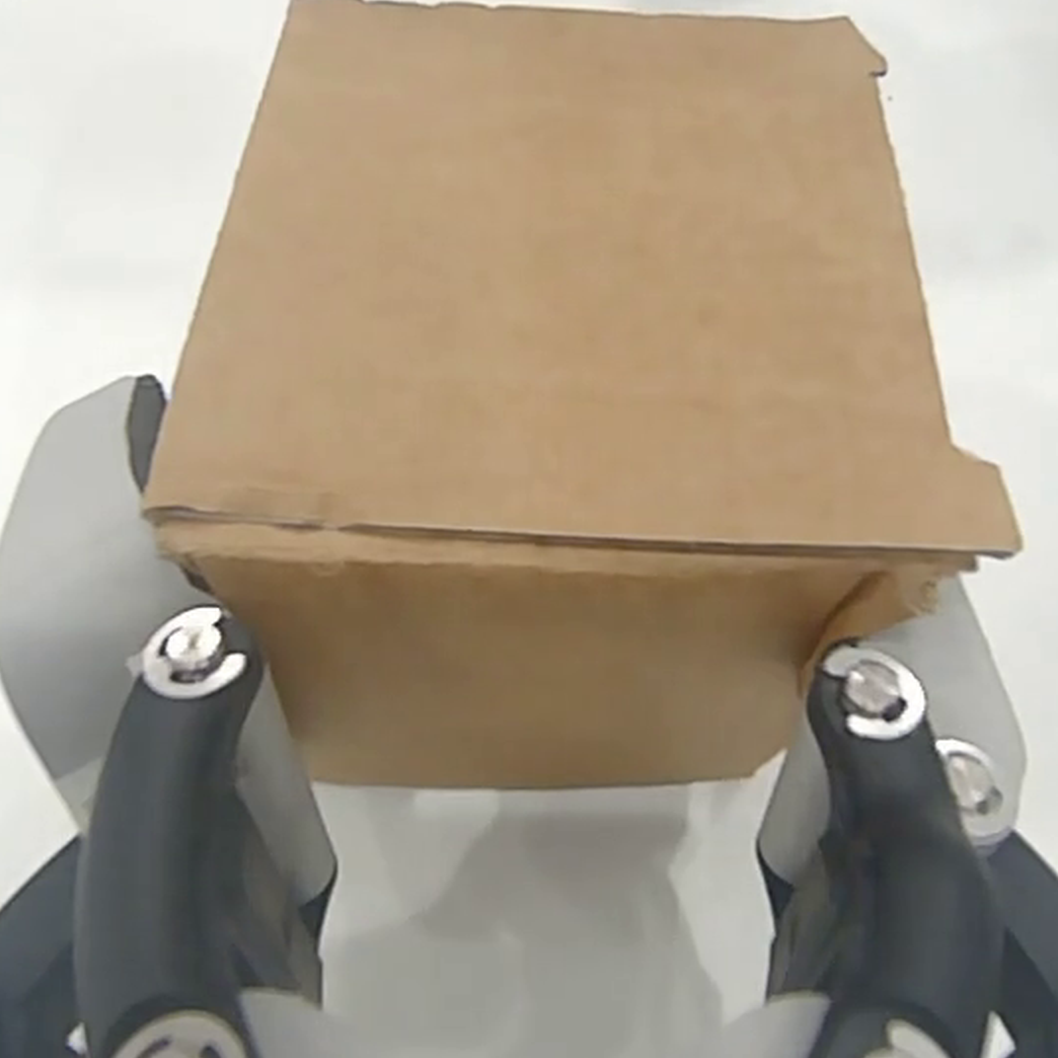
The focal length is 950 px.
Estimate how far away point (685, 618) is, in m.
0.095
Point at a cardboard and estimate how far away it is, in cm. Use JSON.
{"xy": [559, 417], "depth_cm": 9.2}
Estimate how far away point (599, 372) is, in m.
0.095
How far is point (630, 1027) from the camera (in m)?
0.136
